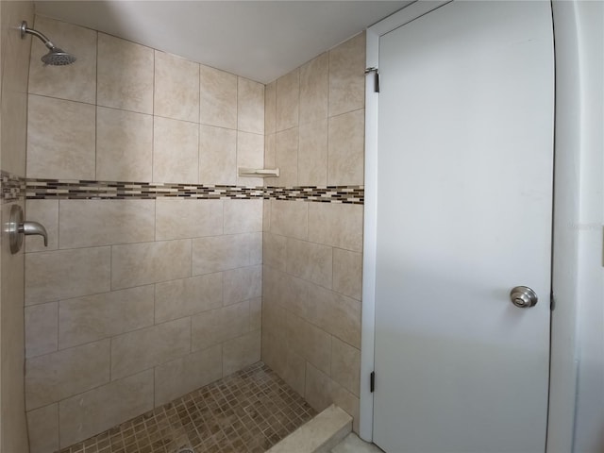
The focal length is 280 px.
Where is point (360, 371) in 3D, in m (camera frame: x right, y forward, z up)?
(0.30, 1.43, -0.75)

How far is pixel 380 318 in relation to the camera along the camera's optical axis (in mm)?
1360

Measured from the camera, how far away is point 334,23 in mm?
1341

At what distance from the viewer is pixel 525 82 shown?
909 mm

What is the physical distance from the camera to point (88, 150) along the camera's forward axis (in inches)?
55.5

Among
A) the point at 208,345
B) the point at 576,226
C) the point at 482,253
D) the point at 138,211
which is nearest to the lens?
the point at 576,226

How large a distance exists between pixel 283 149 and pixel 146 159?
831 millimetres

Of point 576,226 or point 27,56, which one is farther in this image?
point 27,56

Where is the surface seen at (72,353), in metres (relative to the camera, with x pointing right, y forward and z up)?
(-1.16, 1.40, -0.64)

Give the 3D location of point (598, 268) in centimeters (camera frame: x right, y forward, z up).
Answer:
(87, 81, -12)

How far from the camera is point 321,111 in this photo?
1612mm

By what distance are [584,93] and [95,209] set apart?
6.65ft

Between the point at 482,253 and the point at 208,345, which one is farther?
the point at 208,345

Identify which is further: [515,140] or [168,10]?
[168,10]

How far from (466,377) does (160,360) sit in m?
1.63

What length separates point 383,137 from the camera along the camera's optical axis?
4.31ft

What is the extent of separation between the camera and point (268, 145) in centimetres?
204

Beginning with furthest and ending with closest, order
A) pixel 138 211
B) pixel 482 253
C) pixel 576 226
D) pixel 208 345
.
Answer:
1. pixel 208 345
2. pixel 138 211
3. pixel 482 253
4. pixel 576 226

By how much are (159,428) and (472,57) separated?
230cm

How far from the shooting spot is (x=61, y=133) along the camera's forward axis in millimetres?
1341

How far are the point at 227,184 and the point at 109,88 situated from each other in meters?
0.80

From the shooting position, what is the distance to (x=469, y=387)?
3.50 ft

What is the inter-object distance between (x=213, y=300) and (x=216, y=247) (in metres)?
0.36
